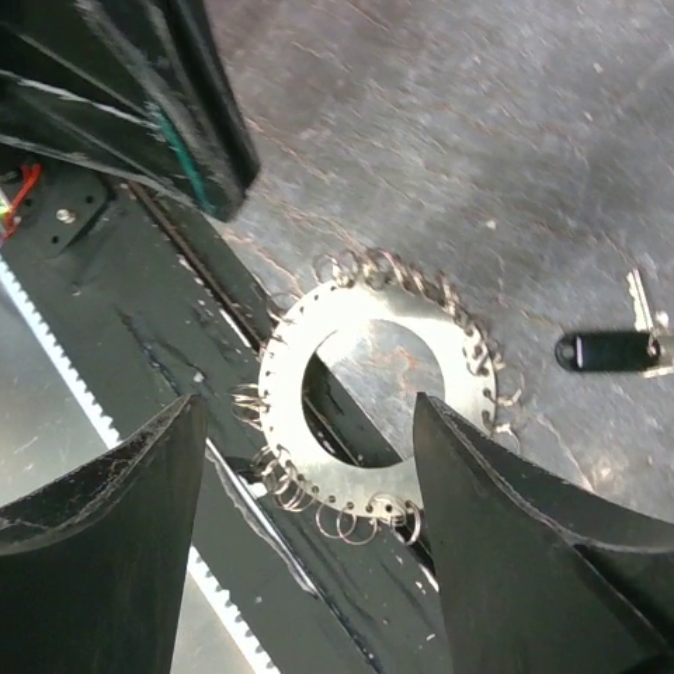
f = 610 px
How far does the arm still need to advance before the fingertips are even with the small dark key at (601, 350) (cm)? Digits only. 10.7
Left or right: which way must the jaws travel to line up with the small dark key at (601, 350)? right
